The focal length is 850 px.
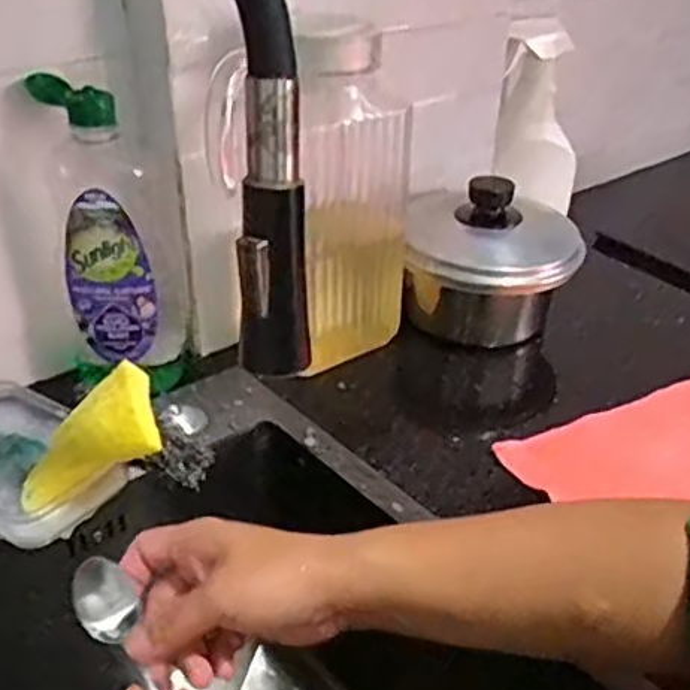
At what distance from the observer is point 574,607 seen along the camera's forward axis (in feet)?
1.288

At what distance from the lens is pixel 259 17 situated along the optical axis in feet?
1.185

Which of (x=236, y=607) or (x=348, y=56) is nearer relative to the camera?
(x=236, y=607)

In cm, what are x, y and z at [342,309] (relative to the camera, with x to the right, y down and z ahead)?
(-0.1, -2.7, 69.6)

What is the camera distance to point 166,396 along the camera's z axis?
2.230 feet

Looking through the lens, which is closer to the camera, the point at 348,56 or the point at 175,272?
the point at 348,56

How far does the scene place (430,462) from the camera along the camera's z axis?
0.610 meters

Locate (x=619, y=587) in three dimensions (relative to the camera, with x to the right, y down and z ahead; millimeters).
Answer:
(131, 116, 389)

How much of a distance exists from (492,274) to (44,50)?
35.7 centimetres

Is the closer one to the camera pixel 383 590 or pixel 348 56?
pixel 383 590

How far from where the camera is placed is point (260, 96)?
1.208 ft

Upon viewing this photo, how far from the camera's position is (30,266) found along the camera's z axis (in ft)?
2.056

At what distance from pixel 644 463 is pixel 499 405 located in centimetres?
17.2

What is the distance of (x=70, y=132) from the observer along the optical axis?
59.7cm

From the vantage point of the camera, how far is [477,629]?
0.411 m

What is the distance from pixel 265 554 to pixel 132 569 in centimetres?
7.4

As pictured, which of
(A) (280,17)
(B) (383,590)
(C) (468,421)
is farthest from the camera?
(C) (468,421)

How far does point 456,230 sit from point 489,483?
0.768 ft

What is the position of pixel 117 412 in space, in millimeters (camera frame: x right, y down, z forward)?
(-142, 44, 538)

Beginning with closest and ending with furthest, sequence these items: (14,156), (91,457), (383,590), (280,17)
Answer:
(280,17) < (383,590) < (91,457) < (14,156)

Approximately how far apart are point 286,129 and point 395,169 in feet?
0.921

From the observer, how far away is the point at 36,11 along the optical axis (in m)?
0.575

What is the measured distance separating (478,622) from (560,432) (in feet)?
0.833
